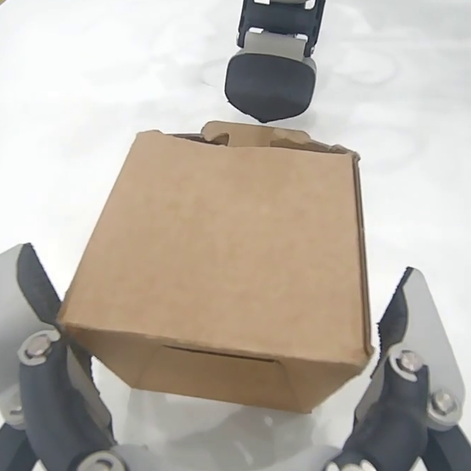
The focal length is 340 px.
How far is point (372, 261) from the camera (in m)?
0.19
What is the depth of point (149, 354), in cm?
9.8
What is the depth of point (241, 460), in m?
0.14
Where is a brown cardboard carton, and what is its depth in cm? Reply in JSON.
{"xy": [220, 278], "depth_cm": 9.4}
